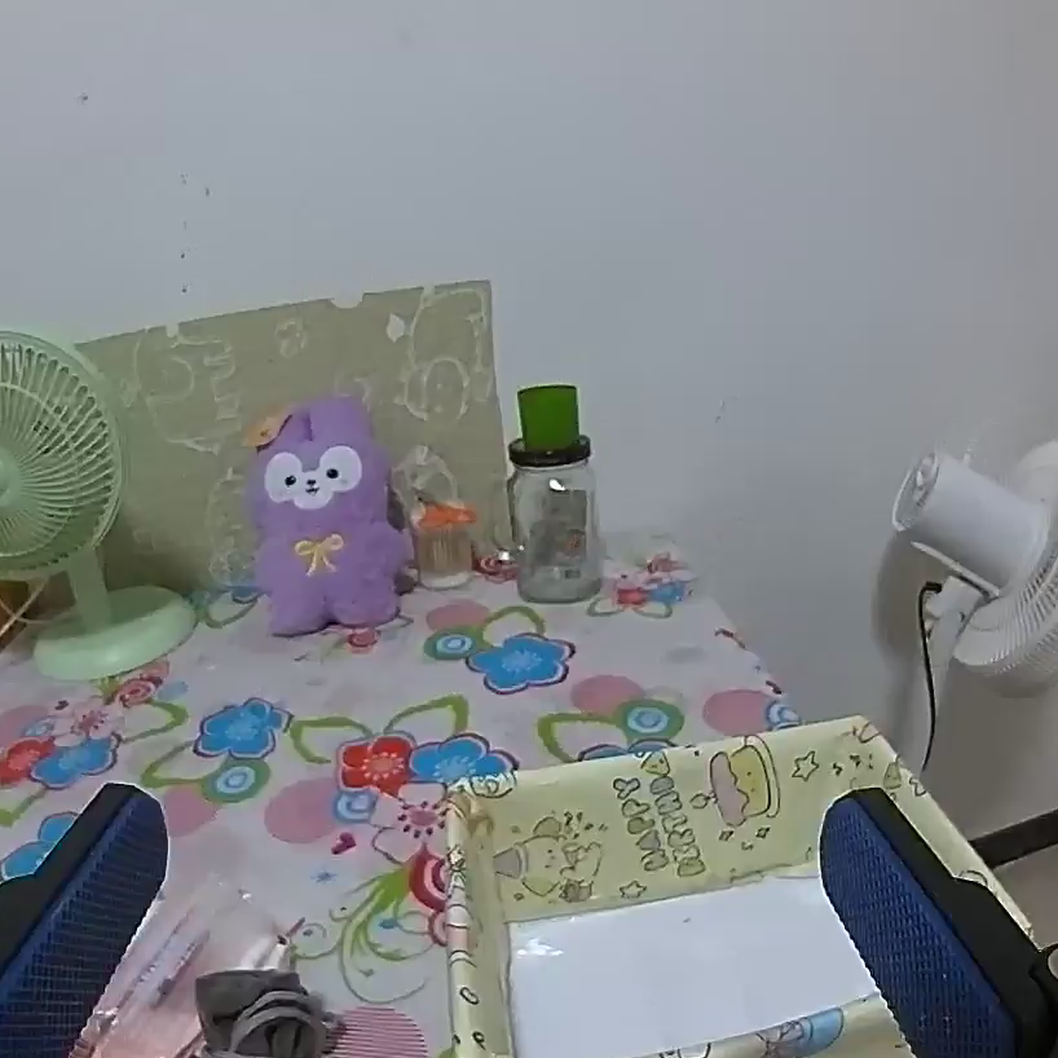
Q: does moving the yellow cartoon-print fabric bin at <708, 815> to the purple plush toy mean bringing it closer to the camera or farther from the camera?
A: farther
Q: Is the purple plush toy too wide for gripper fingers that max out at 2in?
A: yes
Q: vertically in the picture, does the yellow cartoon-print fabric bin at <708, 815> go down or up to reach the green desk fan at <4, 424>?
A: up
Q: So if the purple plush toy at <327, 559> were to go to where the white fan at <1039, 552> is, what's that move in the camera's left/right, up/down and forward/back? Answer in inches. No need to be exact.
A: right 27 / up 0 / back 1
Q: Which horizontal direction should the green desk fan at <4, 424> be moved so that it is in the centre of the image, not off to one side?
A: right
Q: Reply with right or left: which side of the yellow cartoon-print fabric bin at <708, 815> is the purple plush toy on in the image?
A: left
